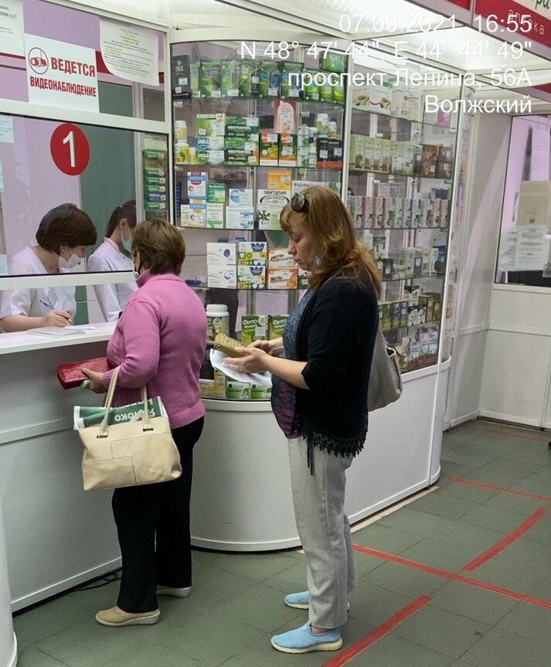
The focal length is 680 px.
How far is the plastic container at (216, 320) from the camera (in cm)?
338.5
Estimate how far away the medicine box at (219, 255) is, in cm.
340.0
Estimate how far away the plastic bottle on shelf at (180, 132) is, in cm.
333.8
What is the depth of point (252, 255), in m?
3.389
